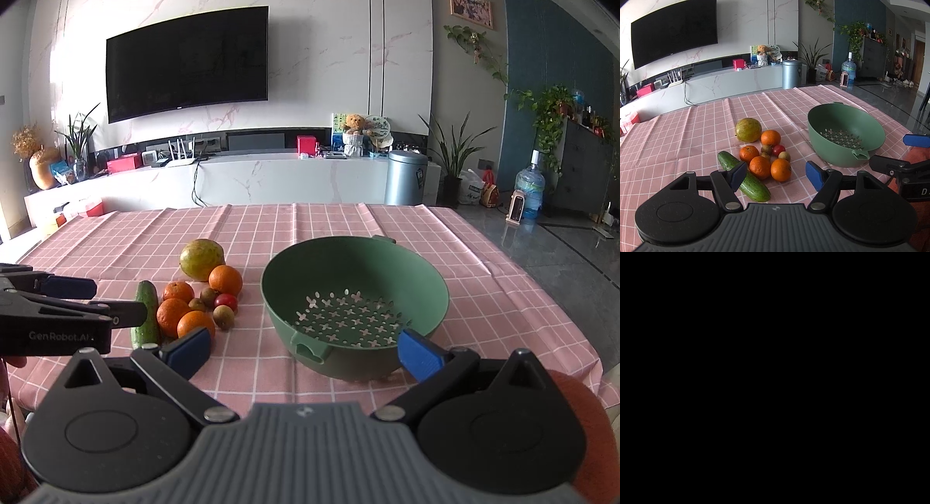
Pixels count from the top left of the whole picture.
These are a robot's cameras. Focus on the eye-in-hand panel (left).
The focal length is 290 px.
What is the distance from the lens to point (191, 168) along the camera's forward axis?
66.85 inches

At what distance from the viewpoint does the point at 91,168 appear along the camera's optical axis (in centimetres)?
181.0

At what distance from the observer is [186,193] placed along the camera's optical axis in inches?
70.18

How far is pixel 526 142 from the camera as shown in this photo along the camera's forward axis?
1898 mm

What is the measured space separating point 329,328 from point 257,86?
1780 millimetres

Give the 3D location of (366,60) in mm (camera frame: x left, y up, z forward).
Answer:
(-415, 1391, 1626)

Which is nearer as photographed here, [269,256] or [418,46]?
[269,256]

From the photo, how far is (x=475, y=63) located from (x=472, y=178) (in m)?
0.979

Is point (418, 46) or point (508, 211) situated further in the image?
point (508, 211)

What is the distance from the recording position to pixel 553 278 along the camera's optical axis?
113.7 cm

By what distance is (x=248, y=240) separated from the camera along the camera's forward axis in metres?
0.542

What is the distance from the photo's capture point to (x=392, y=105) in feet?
5.905

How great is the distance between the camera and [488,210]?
196.0 cm

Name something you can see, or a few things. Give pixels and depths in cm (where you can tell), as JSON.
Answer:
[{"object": "fruit", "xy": [193, 307]}, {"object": "metal bin", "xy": [405, 178], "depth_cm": 158.3}, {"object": "white TV cabinet", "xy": [271, 178], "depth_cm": 178.3}, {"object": "colander", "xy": [354, 298], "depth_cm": 38.4}]

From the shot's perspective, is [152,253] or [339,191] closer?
[152,253]

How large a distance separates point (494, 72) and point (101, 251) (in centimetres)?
272.4

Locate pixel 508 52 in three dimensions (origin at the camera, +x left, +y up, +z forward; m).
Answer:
(-1.693, 1.761, 1.482)

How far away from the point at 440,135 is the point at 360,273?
205.4cm
